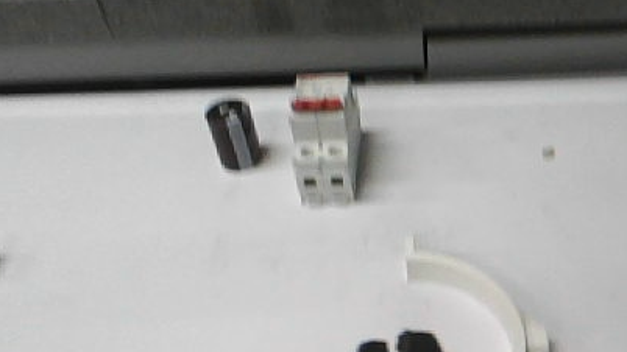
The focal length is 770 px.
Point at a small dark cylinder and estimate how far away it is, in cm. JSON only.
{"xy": [230, 119], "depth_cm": 50.3}
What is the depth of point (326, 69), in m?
0.593
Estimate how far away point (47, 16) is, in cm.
56.5
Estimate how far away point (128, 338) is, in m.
0.433
